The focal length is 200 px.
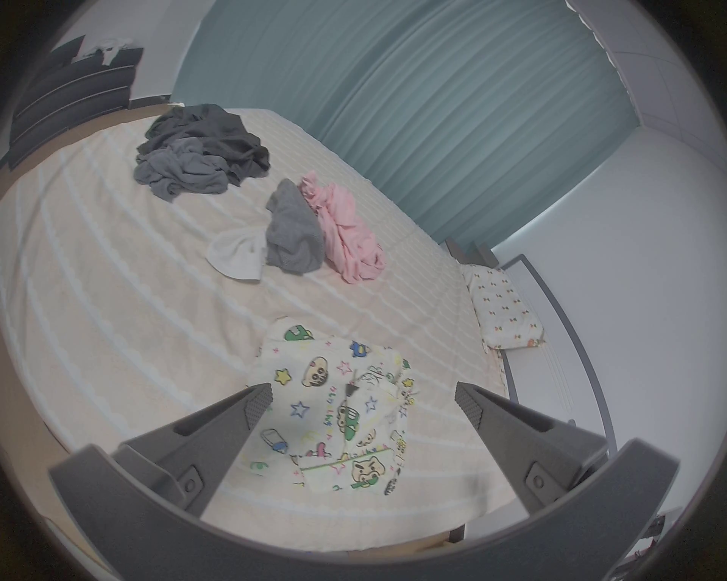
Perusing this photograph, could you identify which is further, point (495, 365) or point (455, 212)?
point (455, 212)

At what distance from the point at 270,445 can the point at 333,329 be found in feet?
0.753

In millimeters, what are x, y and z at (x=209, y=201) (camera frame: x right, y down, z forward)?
(-329, -191, 334)

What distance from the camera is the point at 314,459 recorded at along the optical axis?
0.212m

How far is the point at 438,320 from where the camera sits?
2.250 ft

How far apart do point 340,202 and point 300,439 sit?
1.440 feet

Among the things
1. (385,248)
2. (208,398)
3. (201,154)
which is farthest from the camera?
(385,248)

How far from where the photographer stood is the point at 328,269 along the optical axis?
463 millimetres

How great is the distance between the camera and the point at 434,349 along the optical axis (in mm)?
569

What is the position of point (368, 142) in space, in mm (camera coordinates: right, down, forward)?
(42, -1052, 1193)

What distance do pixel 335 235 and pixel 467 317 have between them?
31.53 inches

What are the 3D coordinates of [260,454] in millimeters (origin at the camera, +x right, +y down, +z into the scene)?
(-125, 201, 177)

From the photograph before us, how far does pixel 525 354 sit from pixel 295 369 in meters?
1.236

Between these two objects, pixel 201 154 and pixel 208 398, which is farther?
pixel 201 154

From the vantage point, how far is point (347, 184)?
857 mm

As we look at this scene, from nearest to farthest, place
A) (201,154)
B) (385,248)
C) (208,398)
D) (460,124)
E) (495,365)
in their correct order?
(208,398)
(201,154)
(385,248)
(495,365)
(460,124)

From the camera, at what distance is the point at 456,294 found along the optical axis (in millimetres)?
960

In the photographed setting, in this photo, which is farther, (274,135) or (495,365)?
(495,365)

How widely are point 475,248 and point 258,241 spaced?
178.1 centimetres

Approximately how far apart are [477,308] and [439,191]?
94.0cm

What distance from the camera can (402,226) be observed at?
1.020 meters

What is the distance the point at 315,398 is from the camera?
9.95 inches

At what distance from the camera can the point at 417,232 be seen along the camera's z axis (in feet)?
3.681
